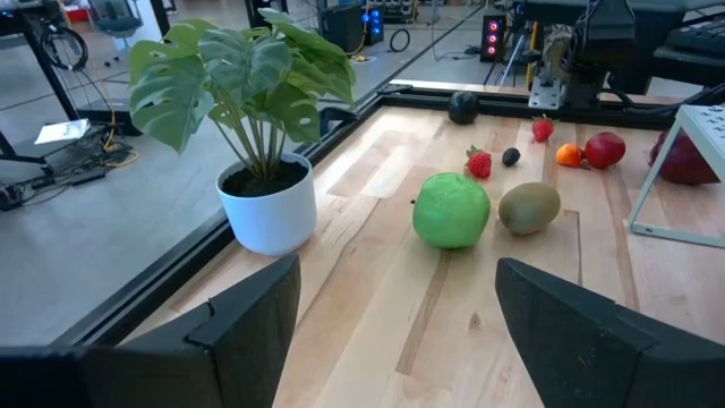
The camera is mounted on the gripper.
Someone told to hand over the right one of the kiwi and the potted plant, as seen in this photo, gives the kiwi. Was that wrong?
No.
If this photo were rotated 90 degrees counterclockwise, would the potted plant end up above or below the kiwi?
Below.
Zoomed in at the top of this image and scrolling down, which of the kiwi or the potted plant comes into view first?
The potted plant.
